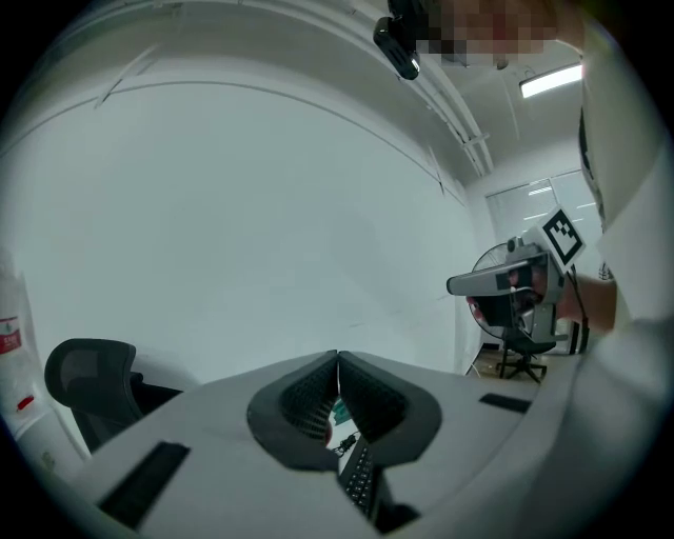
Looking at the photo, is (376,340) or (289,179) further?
(376,340)

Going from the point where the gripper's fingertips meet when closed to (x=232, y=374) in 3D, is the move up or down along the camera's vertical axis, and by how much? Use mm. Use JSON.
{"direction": "down", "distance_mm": 240}

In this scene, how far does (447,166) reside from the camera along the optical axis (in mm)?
1500

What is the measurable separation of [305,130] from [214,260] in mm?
644

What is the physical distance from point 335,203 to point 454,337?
1308mm

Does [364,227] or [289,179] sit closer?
[289,179]

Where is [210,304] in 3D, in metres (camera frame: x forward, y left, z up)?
(0.352, 0.336, -0.093)

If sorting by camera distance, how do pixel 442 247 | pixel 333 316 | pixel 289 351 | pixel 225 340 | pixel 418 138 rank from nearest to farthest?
pixel 225 340
pixel 289 351
pixel 333 316
pixel 442 247
pixel 418 138

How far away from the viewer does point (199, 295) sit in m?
0.340

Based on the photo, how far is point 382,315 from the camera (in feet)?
2.169

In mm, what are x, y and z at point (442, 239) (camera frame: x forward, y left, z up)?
(1074, -809, 233)

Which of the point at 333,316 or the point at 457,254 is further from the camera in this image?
the point at 457,254

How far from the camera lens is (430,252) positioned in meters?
0.942

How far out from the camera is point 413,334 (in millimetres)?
763

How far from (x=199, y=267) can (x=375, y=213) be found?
0.702m

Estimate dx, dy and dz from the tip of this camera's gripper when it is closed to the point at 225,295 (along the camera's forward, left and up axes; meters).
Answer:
(0.268, 0.308, -0.015)

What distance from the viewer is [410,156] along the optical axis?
100.2 centimetres

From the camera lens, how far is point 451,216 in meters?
1.265

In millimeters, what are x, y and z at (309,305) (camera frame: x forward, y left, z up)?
(500, 89, -116)

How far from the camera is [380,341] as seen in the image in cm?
64.0

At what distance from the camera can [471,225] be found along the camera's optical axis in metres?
1.664

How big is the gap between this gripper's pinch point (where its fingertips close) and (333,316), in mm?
443

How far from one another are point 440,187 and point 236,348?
1.817m

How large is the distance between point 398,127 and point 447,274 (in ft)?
4.127

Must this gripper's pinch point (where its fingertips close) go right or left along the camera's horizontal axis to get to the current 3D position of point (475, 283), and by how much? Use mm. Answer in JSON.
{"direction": "right", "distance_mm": 155}

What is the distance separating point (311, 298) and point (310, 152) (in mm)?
576

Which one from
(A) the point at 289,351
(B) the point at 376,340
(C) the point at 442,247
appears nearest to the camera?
(A) the point at 289,351
